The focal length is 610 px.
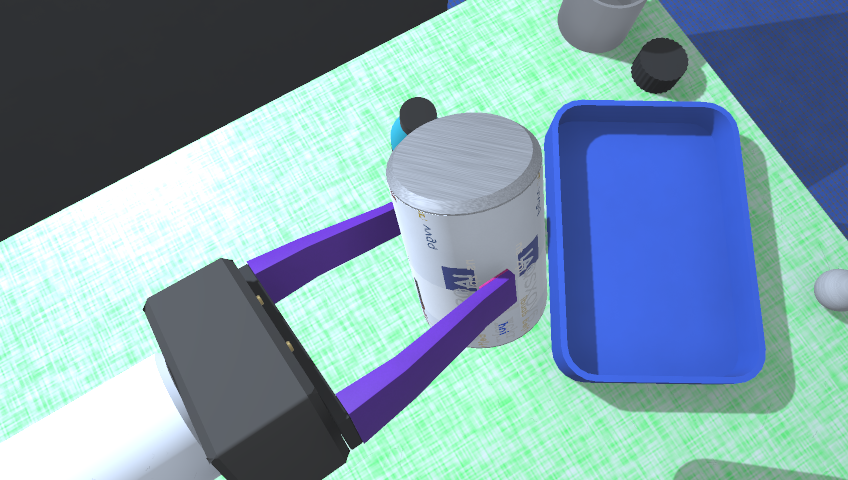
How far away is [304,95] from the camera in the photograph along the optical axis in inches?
25.02

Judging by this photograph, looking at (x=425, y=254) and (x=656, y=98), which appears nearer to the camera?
(x=425, y=254)

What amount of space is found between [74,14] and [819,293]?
921mm

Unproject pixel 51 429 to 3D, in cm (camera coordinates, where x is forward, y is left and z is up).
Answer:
(24.4, 14.9, -7.6)

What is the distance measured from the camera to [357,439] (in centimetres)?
26.0

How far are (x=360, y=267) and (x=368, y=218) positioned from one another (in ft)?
0.866

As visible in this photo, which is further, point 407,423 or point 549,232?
point 549,232

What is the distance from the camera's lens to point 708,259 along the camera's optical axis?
0.592m

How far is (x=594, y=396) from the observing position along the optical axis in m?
0.562

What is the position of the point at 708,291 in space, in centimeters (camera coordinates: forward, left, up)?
(58.4, -27.3, -4.9)

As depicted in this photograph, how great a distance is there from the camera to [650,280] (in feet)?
1.924

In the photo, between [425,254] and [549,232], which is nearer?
[425,254]

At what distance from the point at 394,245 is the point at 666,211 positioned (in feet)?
0.890

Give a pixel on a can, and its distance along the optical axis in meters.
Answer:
(472, 216), 0.263 meters

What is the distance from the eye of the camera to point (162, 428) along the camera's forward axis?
24.4 cm

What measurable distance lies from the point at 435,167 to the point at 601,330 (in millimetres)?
355

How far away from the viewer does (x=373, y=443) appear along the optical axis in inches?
21.66

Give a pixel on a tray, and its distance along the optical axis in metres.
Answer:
(650, 245), 0.595 metres

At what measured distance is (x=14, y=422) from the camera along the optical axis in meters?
0.552
